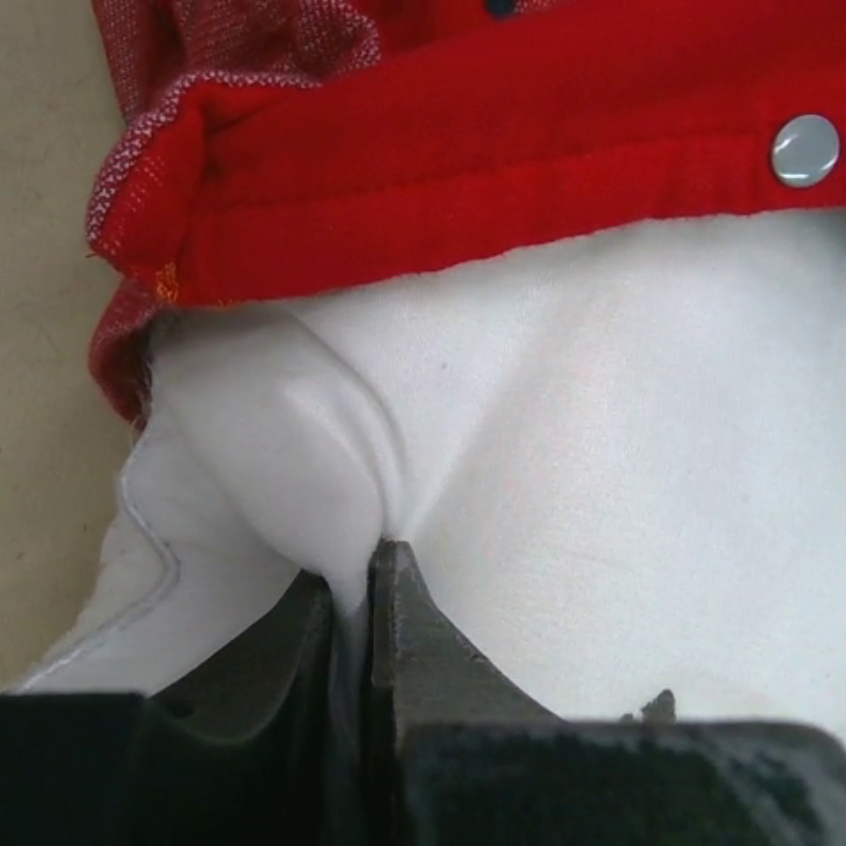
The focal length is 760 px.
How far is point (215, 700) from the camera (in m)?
0.074
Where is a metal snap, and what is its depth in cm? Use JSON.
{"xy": [804, 148], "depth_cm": 14.7}
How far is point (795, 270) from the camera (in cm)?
18.8
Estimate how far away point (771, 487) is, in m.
0.180
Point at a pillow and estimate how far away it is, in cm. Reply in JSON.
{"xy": [637, 476], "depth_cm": 16.2}
